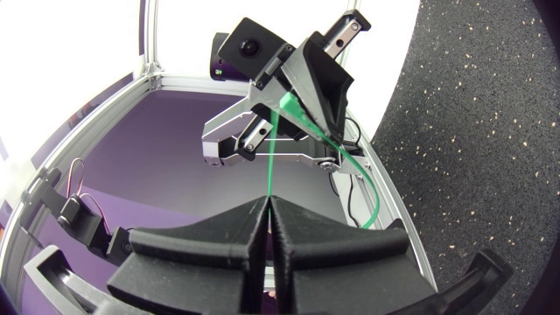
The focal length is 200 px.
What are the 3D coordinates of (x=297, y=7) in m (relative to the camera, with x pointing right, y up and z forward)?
(0.091, 0.506, 0.585)

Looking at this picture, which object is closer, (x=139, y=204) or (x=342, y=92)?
(x=342, y=92)

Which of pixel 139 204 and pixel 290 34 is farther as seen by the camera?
pixel 139 204

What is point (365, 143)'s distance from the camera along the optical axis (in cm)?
46.4

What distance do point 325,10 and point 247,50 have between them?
0.617 metres

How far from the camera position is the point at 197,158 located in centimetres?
154.6

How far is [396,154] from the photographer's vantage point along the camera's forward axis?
1.172ft

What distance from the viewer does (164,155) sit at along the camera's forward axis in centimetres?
150.1

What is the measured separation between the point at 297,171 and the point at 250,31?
4.804 feet

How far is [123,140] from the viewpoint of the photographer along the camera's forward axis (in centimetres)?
150.3

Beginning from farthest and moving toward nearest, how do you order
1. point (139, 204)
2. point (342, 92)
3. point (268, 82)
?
point (139, 204)
point (268, 82)
point (342, 92)

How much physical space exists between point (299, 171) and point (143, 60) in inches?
52.39

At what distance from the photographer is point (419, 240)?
0.245 m

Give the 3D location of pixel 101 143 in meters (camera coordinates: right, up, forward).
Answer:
(-1.675, 0.036, 1.431)

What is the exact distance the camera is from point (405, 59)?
32.7 cm

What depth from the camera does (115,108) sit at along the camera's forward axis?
49.0 cm

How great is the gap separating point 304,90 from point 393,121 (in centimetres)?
34.2

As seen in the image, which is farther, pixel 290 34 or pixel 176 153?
pixel 176 153

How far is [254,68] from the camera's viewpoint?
18.9 centimetres

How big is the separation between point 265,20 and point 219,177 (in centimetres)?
116.5

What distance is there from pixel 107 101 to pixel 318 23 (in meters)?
0.772

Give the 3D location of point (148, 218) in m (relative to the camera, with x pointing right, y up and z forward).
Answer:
(-0.901, -0.516, 1.184)

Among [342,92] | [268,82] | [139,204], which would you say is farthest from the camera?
[139,204]
